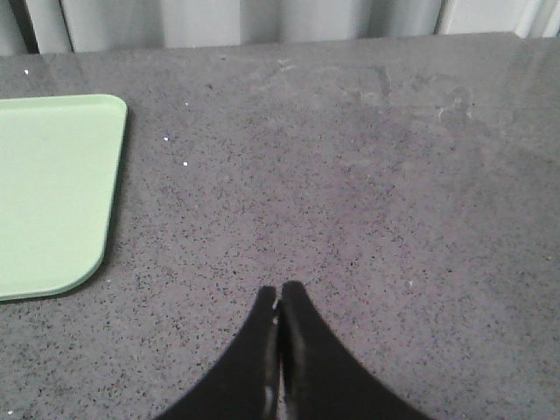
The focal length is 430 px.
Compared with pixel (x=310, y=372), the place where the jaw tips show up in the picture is higher.
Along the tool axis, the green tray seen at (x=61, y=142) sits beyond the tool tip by 34 centimeters.
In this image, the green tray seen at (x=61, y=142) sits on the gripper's left.
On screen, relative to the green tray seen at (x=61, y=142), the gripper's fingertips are lower.
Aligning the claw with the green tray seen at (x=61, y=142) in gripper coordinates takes 23 centimeters to the left and 3 centimeters down.
